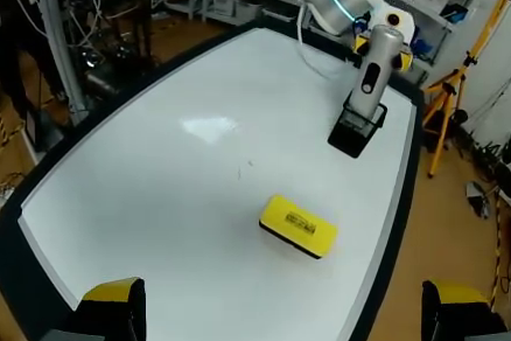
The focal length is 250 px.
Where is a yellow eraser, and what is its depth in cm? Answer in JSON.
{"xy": [284, 218], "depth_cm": 34.9}
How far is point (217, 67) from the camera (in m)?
0.561
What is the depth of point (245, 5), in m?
1.975
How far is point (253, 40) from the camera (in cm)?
67.4
